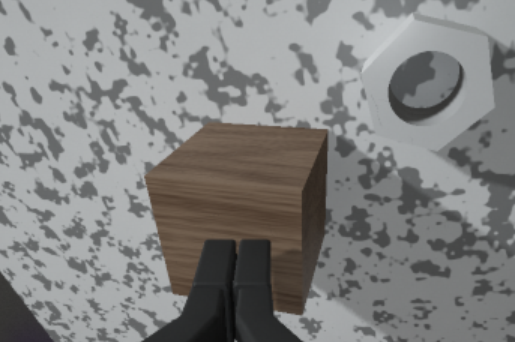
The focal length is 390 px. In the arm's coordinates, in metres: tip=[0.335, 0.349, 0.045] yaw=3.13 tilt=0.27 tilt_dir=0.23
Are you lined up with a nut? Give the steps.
Nut: pixel (449, 110)
Spot straight below the gripper: (246, 261)
Offset right in the image ~ 0.053 m
Offset up in the image ~ 0.041 m
Image right, in the arm's axes = (cos(yaw), sin(yaw)) = (cos(3.13), sin(3.13)) = (-1.000, 0.012)
Image up, in the arm's axes = (-sin(yaw), cos(yaw)) = (-0.012, -1.000)
Move = offset right * image right + offset up * image up = 0.053 * (-1.000, 0.012) + 0.041 * (-0.012, -1.000) = (-0.053, -0.040) m
Target = tip + move = (0.335, 0.349) + (-0.053, -0.040) = (0.282, 0.309) m
Length of the move = sqrt((-0.053)**2 + (-0.040)**2) = 0.066 m
Lined up (within 0.02 m)? 0.066 >= 0.02, so no
